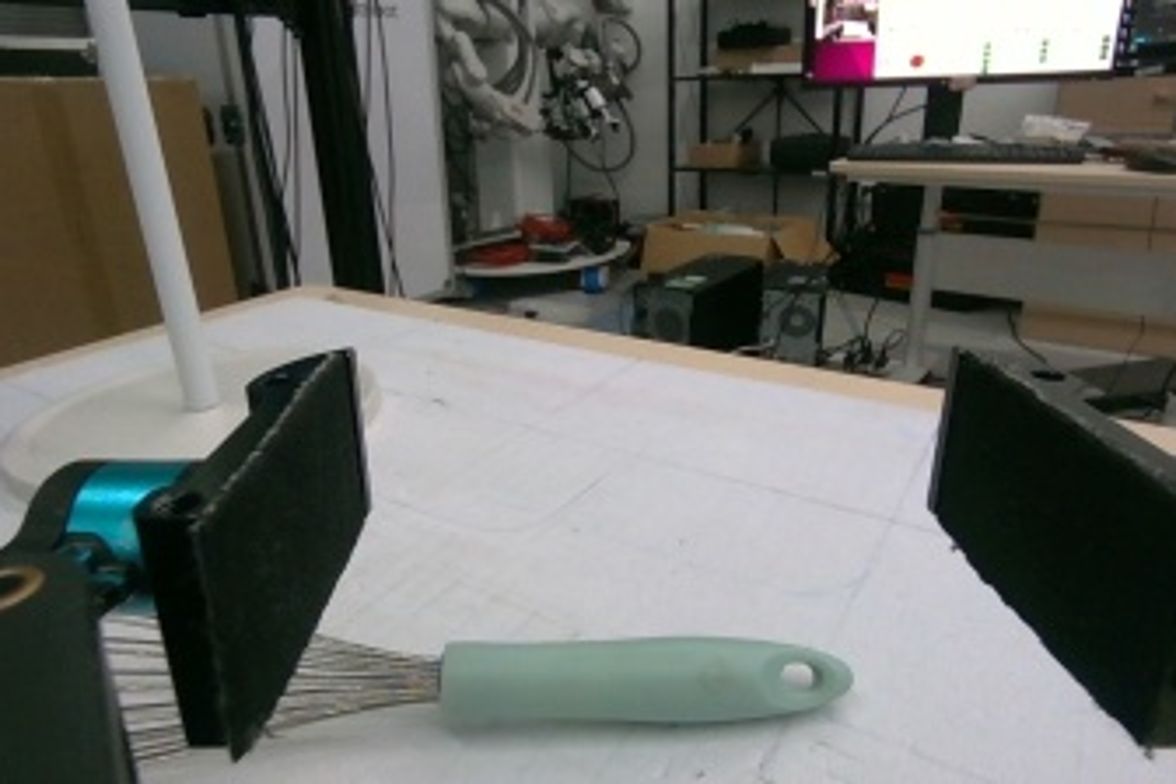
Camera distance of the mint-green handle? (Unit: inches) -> 8.8
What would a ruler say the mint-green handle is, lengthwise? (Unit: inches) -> 4.9
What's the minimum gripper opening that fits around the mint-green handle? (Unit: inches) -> 0.9
